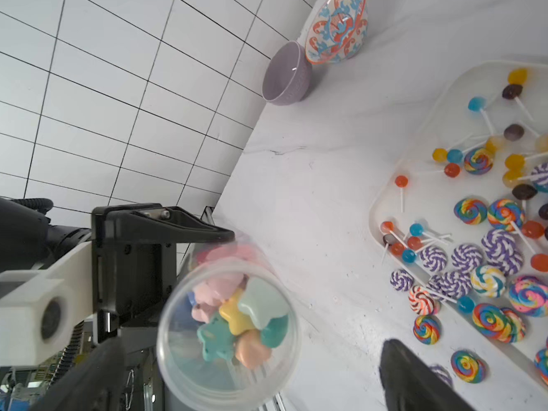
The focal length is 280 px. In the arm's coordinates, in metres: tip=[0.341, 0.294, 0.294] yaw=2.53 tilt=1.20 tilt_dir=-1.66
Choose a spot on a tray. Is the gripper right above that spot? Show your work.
Tray: pixel (375, 219)
Spot straight below the gripper: (496, 353)
Error right in the picture ≈ -0.085 m
Error up in the picture ≈ 0.147 m
Picture right, in the arm's axes = (cos(yaw), sin(yaw)) = (cos(2.53), sin(2.53)) = (-0.819, 0.574)
Picture up, in the arm's axes = (-sin(yaw), cos(yaw)) = (-0.574, -0.819)
Move = error right × picture right + error up × picture up = -0.085 × (-0.819, 0.574) + 0.147 × (-0.574, -0.819) = (-0.015, -0.169) m
New position = tip + move = (0.341, 0.294) + (-0.015, -0.169) = (0.326, 0.125) m
Distance to move = √((-0.015)² + (-0.169)²) = 0.170 m
Lined up (within 0.02 m)? 0.170 ≥ 0.02, so no
